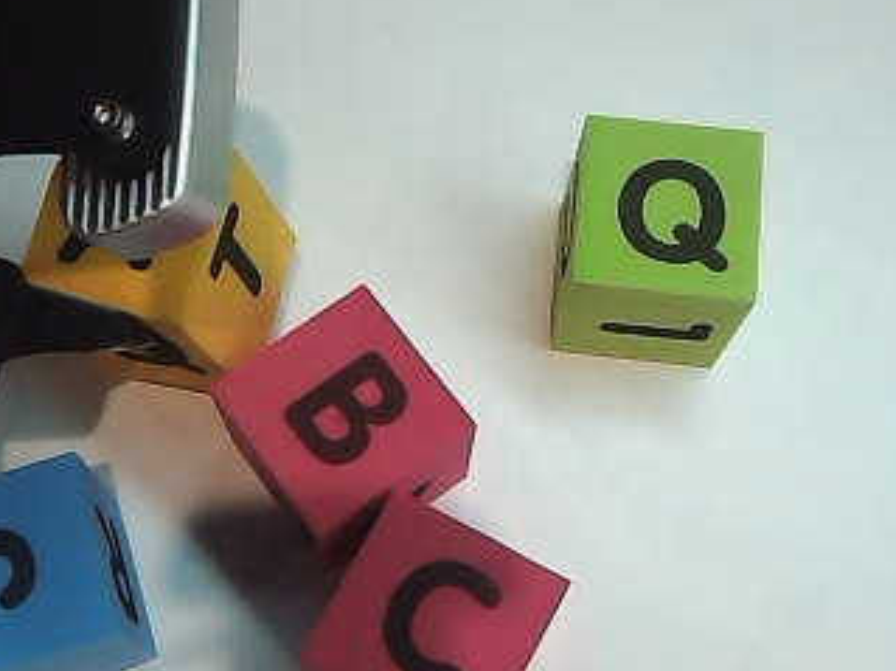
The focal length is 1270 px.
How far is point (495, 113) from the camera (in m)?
0.413
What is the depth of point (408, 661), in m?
0.311
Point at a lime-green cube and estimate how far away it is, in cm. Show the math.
Pixel: (655, 282)
Edge pixels: (648, 358), (672, 126)
Apparent size = sqrt((672 - 648)^2 + (358 - 126)^2) = 233 px
Physical size: about 6.7 cm
Distance from the camera = focal length * physical size / apparent size = 1270 * 6.7 / 233 = 36.5 cm
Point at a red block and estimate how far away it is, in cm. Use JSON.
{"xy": [431, 630], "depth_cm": 31.3}
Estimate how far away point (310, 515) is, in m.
0.322
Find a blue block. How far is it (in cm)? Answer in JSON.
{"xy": [12, 562], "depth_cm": 31.6}
